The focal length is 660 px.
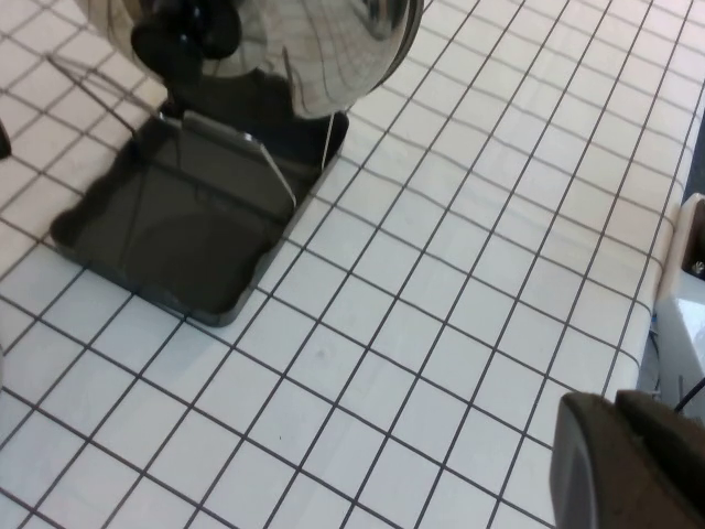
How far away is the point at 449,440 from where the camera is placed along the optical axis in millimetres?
444

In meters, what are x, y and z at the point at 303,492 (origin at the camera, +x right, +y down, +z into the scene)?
(-0.028, 0.135, 0.414)

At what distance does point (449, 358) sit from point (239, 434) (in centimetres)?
15.6

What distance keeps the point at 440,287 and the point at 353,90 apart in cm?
18.1

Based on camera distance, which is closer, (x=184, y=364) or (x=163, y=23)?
(x=163, y=23)

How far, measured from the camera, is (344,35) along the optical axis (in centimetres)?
35.1

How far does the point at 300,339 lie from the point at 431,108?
0.266 metres

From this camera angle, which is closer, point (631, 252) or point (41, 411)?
point (41, 411)

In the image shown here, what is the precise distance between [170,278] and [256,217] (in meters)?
0.083

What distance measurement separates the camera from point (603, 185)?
585 millimetres

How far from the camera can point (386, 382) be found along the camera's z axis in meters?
0.459

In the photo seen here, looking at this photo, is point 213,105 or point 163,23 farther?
point 213,105

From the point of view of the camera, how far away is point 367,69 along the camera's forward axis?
1.223 feet

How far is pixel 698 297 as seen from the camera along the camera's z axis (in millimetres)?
518

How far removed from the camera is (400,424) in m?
0.445

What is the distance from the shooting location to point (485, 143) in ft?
1.946

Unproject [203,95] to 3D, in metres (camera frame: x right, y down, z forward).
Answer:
(-0.122, -0.150, 0.561)

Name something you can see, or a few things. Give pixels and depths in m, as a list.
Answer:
- tray (165, 243): 0.499 m
- lid (318, 45): 0.356 m
